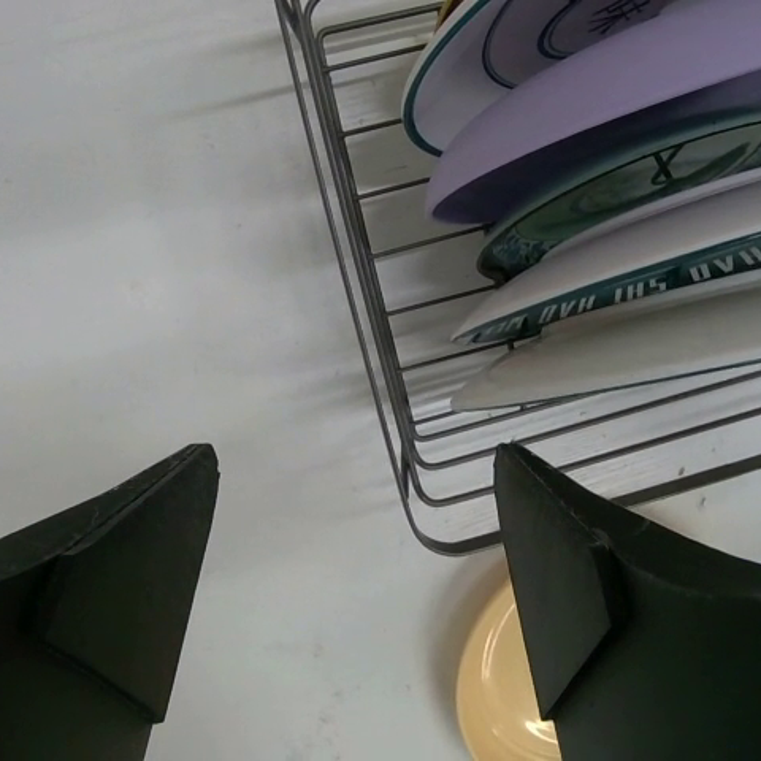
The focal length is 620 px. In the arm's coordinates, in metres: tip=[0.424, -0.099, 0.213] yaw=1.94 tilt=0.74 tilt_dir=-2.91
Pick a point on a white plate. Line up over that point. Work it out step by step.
White plate: pixel (736, 230)
Going straight down, the gripper lands at: (322, 363)
Gap right in the image ≈ 0.101 m
Gap up in the image ≈ 0.053 m
Image right, in the arm's axes = (cos(yaw), sin(yaw)) = (cos(1.94), sin(1.94)) = (-0.361, 0.933)
Image up, in the arm's axes = (-sin(yaw), cos(yaw)) = (-0.933, -0.361)
Move = gap right × image right + gap up × image up = 0.101 × (-0.361, 0.933) + 0.053 × (-0.933, -0.361) = (-0.086, 0.075) m
Target = tip + move = (0.424, -0.099) + (-0.086, 0.075) = (0.338, -0.024) m
Length of the move = √((-0.086)² + 0.075²) = 0.114 m
Already lined up (within 0.02 m)? 0.114 ≥ 0.02, so no
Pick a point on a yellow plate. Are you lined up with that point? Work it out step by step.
Yellow plate: pixel (503, 728)
Going straight down, the gripper lands at: (322, 363)
Gap right in the image ≈ 0.108 m
Gap up in the image ≈ -0.236 m
Image right, in the arm's axes = (cos(yaw), sin(yaw)) = (cos(1.94), sin(1.94)) = (-0.361, 0.933)
Image up, in the arm's axes = (-sin(yaw), cos(yaw)) = (-0.933, -0.361)
Move = gap right × image right + gap up × image up = 0.108 × (-0.361, 0.933) + (-0.236) × (-0.933, -0.361) = (0.181, 0.186) m
Target = tip + move = (0.424, -0.099) + (0.181, 0.186) = (0.605, 0.087) m
Length of the move = √(0.181² + 0.186²) = 0.260 m
Lined up (within 0.02 m)? 0.260 ≥ 0.02, so no
